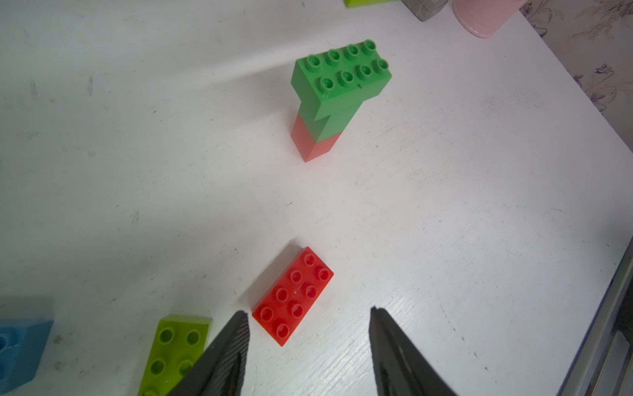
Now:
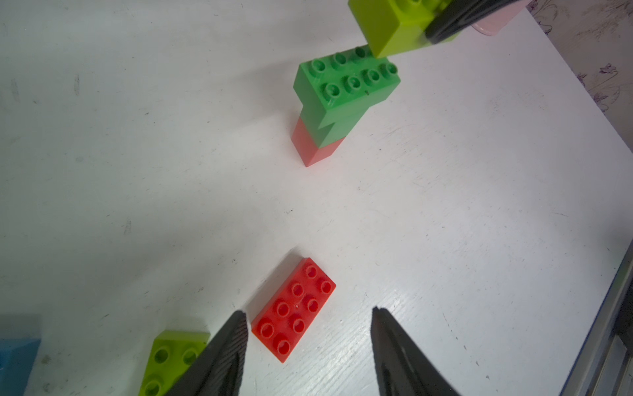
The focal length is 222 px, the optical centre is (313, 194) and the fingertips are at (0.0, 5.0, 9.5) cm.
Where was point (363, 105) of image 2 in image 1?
[356, 99]
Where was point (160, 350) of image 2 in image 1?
[164, 330]
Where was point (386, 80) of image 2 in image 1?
[378, 74]
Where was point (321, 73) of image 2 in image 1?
[316, 68]
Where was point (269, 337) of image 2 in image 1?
[269, 321]
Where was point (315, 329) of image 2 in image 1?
[314, 317]
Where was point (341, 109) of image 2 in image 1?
[335, 101]
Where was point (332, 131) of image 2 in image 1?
[328, 124]
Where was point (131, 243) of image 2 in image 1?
[138, 232]
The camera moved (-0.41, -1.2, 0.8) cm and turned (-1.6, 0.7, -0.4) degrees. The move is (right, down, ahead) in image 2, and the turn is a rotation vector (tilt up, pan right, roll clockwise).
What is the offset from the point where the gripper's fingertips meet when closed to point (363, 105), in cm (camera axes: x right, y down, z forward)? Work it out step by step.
In image 1: (356, 99)
Lens distortion: small, but non-square pixels can throw off triangulation
Depth ~ 14.7 cm
Right of the camera ~ 3.3 cm
Down from the camera ~ -5.5 cm
From the fingertips = (right, down, depth) - fingertips = (3.3, -5.5, 14.7) - (0.0, 5.0, 9.5) = (3.3, -10.5, 5.2) cm
Between the fingers? no
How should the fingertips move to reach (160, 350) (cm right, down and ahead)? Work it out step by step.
In image 1: (164, 330)
Lens distortion: small
Corrected for the turn = (164, 330) rotated by (1.6, -0.7, 0.4) degrees = (162, 322)
Shift in y = 322 - 350 = -28 px
Pixels from centre = 322 - 194 = 128 px
Depth = (focal length * move down - pixels from centre * move ahead) / shift = (222 * (-1.2) - 128 * 0.8) / (-28) = (-266.4 - 102.4) / (-28) = -368.8 / (-28) = 13.2 cm
Right of the camera ~ -9.1 cm
Down from the camera ~ 8.7 cm
From the fingertips = (right, down, depth) - fingertips = (-9.1, 8.7, 13.2) - (0.0, 5.0, 9.5) = (-9.1, 3.7, 3.7) cm
Between the fingers? no
